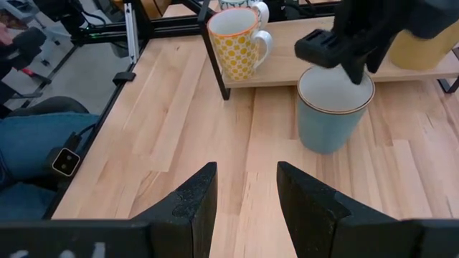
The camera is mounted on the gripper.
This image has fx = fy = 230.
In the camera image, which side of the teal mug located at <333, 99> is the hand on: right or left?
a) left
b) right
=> a
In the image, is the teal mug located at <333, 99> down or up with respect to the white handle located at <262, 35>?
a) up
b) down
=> b
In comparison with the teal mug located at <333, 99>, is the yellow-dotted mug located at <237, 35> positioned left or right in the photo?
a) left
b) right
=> a
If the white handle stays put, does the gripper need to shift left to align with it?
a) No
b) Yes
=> a
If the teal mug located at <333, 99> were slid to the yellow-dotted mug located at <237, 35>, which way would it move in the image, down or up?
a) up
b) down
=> a
